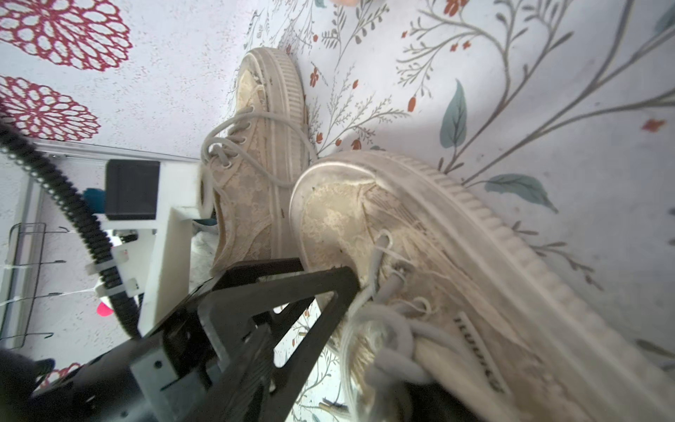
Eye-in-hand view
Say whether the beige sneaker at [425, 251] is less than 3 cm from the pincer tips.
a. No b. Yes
a
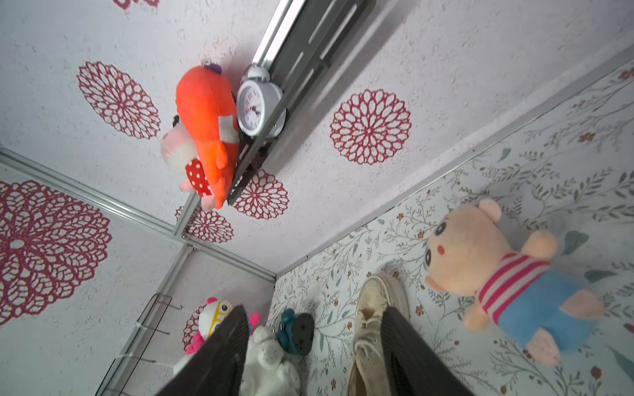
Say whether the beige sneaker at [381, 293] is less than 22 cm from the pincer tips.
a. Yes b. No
b
